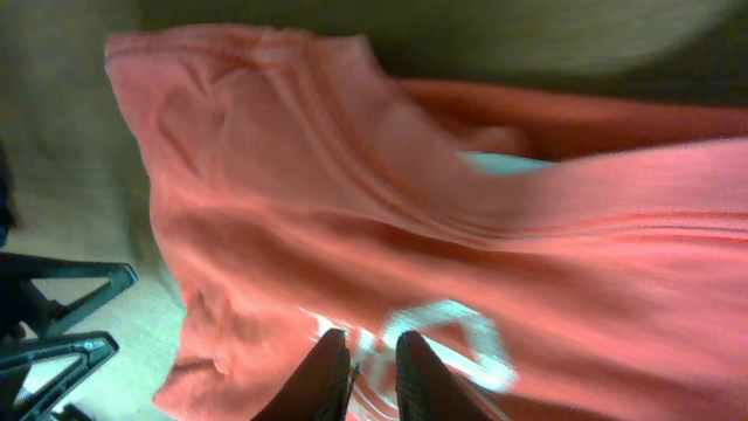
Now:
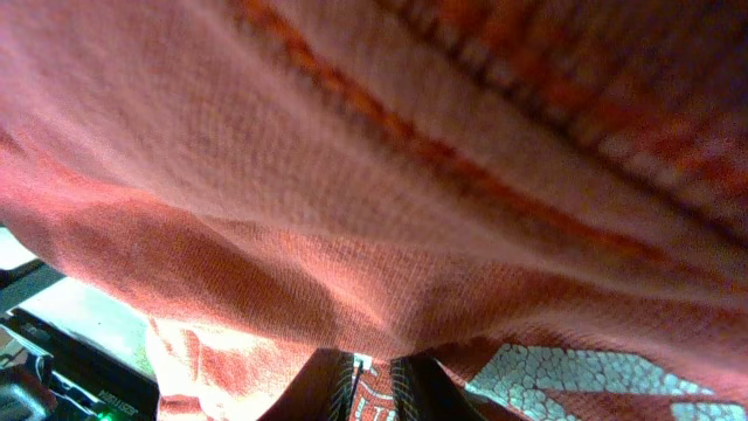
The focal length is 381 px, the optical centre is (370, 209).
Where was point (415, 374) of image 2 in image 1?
on the gripper
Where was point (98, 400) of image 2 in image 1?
out of view
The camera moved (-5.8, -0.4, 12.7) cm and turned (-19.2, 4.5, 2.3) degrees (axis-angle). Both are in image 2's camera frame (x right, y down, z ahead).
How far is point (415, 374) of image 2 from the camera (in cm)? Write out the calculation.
In image 1: it moves with the camera, so can't triangulate
Depth ≈ 6.8 cm
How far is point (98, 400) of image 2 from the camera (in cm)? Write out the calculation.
In image 1: out of view, so can't triangulate
Depth ≈ 32.9 cm
